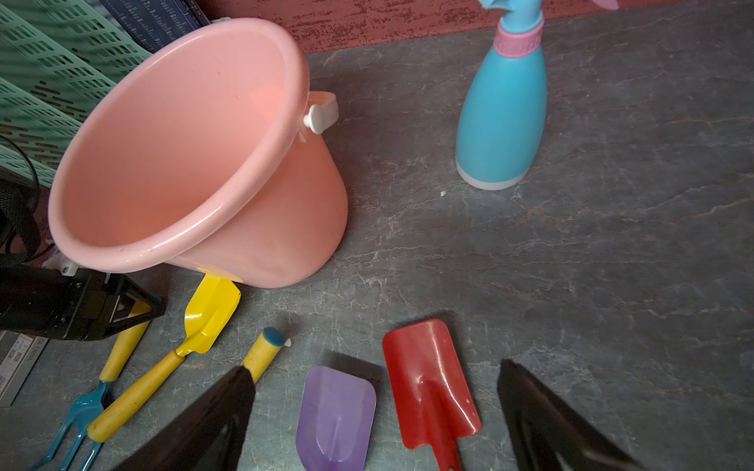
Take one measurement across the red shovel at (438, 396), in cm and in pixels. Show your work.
Actual size ≈ 6.7 cm
Edge pixels: (396, 409), (468, 388)
Apparent size = √((468 − 396)² + (409 − 388)²) = 75 px
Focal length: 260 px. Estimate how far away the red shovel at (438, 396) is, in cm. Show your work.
Depth = focal length × actual size / apparent size = 260 × 6.7 / 75 = 23.2 cm
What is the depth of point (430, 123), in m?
0.368
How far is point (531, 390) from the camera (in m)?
0.081
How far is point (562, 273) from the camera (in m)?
0.254
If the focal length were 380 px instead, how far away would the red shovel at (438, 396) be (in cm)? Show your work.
Depth = focal length × actual size / apparent size = 380 × 6.7 / 75 = 33.9 cm
